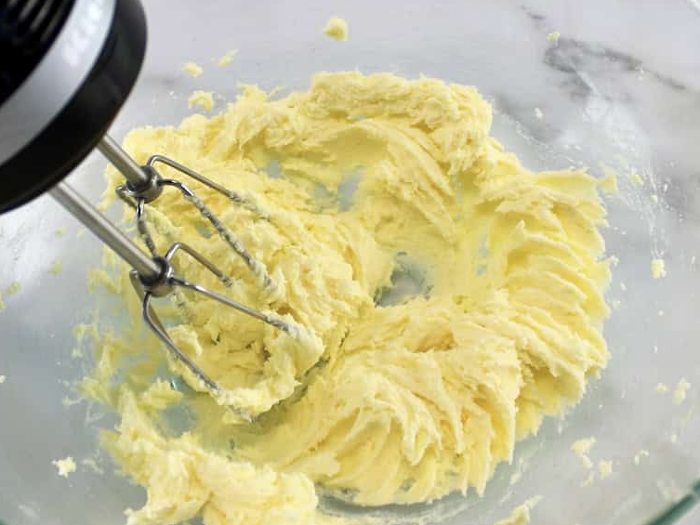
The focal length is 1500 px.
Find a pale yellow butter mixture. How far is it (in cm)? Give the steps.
Position in the image: (368, 304)
Opposite edges: (127, 514), (587, 175)
Apparent span = sqrt((587 - 127)^2 + (514 - 175)^2) = 571 px
True span ≈ 15.7 cm
Distance = focal length * true span / apparent span = 1500 * 15.7 / 571 = 41.2 cm
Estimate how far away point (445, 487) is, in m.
0.383
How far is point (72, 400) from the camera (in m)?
0.402
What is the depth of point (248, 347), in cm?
41.4
